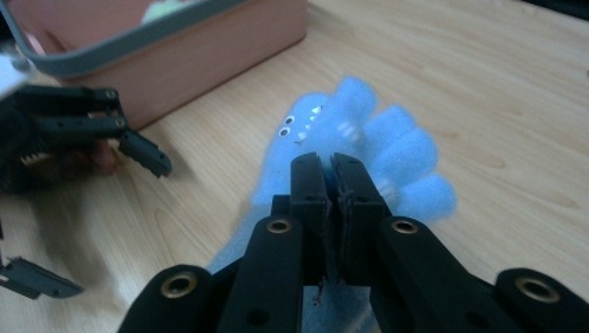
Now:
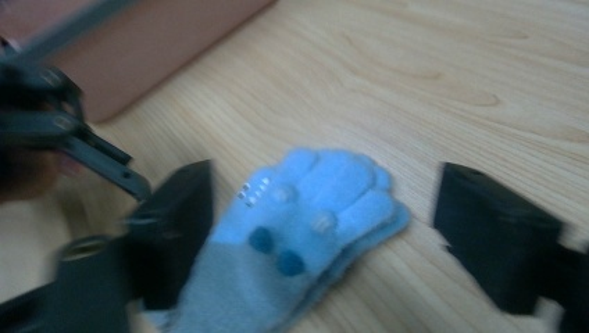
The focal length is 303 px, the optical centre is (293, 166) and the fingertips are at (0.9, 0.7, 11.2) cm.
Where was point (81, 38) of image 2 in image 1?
[132, 53]
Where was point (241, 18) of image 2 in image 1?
[271, 51]
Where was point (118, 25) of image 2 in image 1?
[169, 45]
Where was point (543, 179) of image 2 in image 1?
[544, 234]
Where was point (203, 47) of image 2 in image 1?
[232, 75]
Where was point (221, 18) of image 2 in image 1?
[255, 49]
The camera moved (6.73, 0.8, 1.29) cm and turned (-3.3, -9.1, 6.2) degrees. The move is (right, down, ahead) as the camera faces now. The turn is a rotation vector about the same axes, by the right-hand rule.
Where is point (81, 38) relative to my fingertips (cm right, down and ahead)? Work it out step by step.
Same point in image 1: (132, 53)
Lens distortion: small
With the camera's turn undone = (132, 53) rotated by (3.3, 9.1, -6.2) degrees = (175, 56)
Disparity in x = 175 - 81 = 94 px
Pixels from centre = 175 - 293 = -118 px
Depth = (focal length * move right - pixels from centre * move ahead) / disparity = (303 * 6.73 - (-118) * 1.29) / 94 = (2039.19 - (-152.22)) / 94 = 2191.41 / 94 = 23.3 cm
Right of the camera ≈ -16.5 cm
Down from the camera ≈ -10.0 cm
From the fingertips = (right, down, depth) - fingertips = (-16.5, -10.0, 23.3) - (0.9, 0.7, 11.2) = (-17.4, -10.7, 12.1) cm
Between the fingers? no
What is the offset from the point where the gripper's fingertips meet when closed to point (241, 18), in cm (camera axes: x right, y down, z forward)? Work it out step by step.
Same point in image 1: (271, 51)
Lens distortion: small
With the camera's turn undone = (271, 51) rotated by (3.3, 9.1, -6.2) degrees = (306, 31)
Disparity in x = 306 - 241 = 65 px
Pixels from centre = 306 - 293 = 13 px
Depth = (focal length * move right - pixels from centre * move ahead) / disparity = (303 * 6.73 - 13 * 1.29) / 65 = (2039.19 - 16.77) / 65 = 2022.42 / 65 = 31.1 cm
Right of the camera ≈ -5.5 cm
Down from the camera ≈ -15.3 cm
From the fingertips = (right, down, depth) - fingertips = (-5.5, -15.3, 31.1) - (0.9, 0.7, 11.2) = (-6.4, -16.0, 19.9) cm
Between the fingers? no
